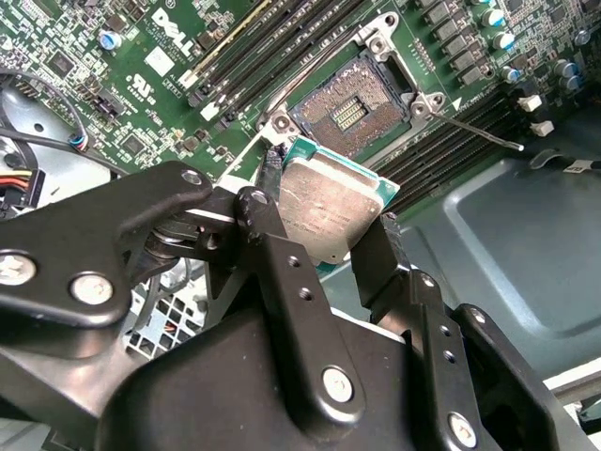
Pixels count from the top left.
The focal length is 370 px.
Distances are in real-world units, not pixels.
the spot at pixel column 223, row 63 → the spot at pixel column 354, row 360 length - 18.8 cm
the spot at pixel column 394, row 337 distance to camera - 9.1 cm
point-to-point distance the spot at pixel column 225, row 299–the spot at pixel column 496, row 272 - 16.0 cm
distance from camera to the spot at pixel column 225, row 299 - 10.3 cm
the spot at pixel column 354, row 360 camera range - 7.7 cm
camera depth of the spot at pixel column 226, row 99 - 22.0 cm
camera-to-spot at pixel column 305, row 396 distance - 6.0 cm
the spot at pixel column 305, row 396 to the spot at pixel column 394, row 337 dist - 3.8 cm
